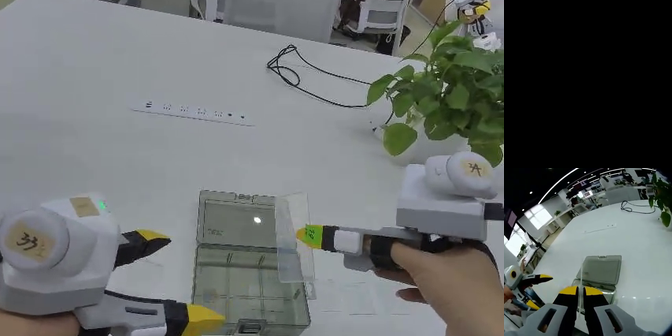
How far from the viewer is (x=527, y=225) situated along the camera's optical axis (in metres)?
3.409

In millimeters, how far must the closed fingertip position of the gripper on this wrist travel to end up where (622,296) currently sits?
160

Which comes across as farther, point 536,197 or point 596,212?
point 536,197

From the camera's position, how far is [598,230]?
20.34 inches

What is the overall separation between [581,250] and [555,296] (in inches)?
12.26

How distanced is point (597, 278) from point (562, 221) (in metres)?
3.950

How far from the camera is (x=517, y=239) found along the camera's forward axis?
2.912 metres

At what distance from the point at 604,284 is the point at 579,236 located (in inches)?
17.98

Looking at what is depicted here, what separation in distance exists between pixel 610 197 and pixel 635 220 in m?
0.662

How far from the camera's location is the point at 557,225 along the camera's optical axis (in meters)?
4.494

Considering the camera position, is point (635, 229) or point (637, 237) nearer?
point (637, 237)

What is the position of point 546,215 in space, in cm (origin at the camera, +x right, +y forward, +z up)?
(-296.2, 436.0, 277.7)

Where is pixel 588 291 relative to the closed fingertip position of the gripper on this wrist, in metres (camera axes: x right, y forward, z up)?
(0.009, -0.034, 0.012)

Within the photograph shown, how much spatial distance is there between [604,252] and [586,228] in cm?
35.9

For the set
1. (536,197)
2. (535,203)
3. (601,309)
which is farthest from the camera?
(535,203)

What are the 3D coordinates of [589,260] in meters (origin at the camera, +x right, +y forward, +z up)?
(0.007, 0.330, -0.040)

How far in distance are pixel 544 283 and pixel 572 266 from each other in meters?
0.249

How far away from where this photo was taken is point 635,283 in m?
0.197

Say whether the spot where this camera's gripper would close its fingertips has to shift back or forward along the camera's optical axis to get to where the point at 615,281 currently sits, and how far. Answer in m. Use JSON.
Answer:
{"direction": "forward", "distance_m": 0.087}

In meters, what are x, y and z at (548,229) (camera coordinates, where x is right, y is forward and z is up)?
(-2.619, 4.275, 1.514)

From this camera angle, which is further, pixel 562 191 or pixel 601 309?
pixel 562 191

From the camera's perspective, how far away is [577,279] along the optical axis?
27.3 centimetres

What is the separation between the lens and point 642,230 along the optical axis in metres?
0.319

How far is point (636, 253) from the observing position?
26.4 centimetres

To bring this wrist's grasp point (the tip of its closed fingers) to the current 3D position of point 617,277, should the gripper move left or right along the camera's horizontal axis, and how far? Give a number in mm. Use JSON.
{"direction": "right", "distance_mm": 103}

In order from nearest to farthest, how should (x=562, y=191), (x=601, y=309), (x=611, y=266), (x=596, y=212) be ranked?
1. (x=601, y=309)
2. (x=611, y=266)
3. (x=596, y=212)
4. (x=562, y=191)

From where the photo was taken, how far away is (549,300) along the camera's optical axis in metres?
0.292
